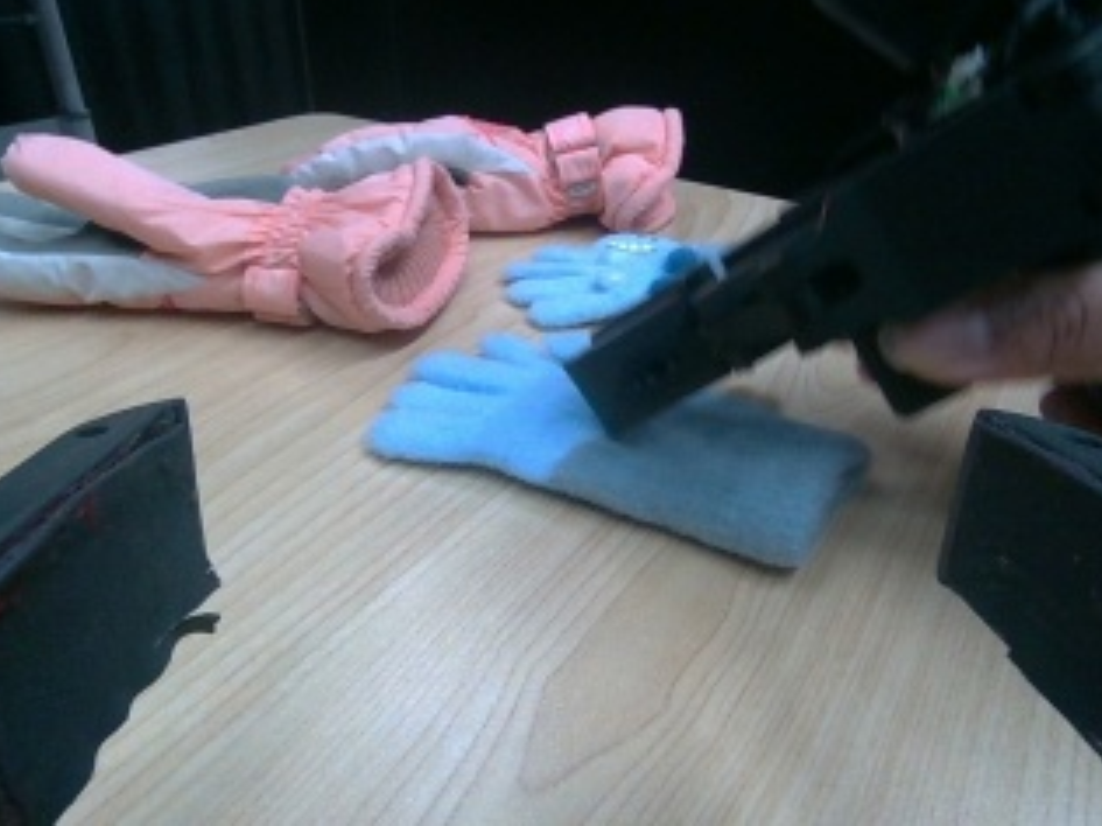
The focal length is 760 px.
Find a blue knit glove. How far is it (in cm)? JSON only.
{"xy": [725, 474], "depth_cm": 19.1}
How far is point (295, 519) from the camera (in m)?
0.198
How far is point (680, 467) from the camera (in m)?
0.195
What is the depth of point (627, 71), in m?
0.685
